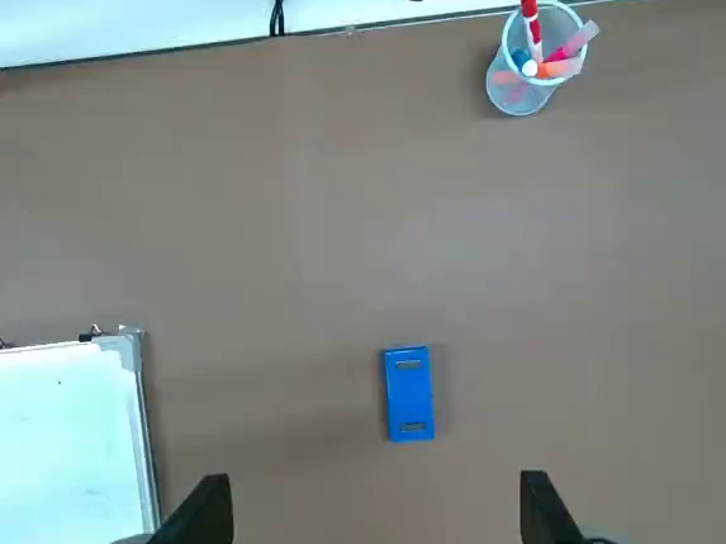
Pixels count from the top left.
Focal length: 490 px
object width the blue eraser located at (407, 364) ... 0.051 m
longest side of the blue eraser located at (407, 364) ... 0.109 m
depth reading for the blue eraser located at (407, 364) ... 0.565 m
